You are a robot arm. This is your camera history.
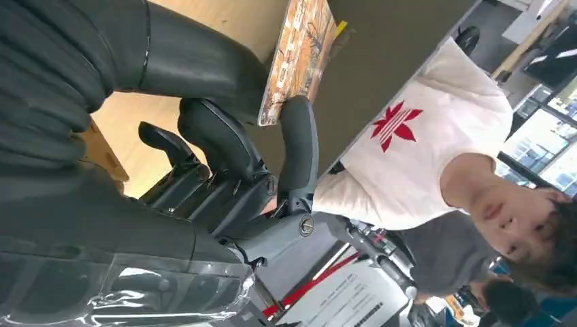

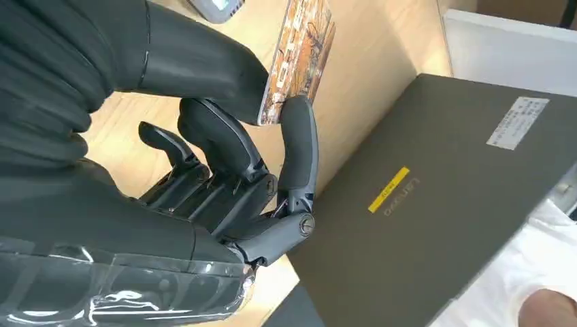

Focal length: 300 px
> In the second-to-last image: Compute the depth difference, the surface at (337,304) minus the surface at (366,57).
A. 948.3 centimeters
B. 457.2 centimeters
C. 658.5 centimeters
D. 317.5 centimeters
C
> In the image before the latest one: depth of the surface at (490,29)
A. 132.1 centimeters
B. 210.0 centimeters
B
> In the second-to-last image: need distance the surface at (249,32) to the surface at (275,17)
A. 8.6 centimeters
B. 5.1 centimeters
B
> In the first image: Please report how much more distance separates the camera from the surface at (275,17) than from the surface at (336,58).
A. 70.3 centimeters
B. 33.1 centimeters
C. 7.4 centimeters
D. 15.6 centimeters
C
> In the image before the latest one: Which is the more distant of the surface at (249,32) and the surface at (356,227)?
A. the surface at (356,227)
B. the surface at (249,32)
A
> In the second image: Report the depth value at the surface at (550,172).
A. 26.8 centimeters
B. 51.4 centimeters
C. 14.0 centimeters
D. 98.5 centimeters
A
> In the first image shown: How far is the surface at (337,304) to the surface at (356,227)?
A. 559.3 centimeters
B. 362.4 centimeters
A
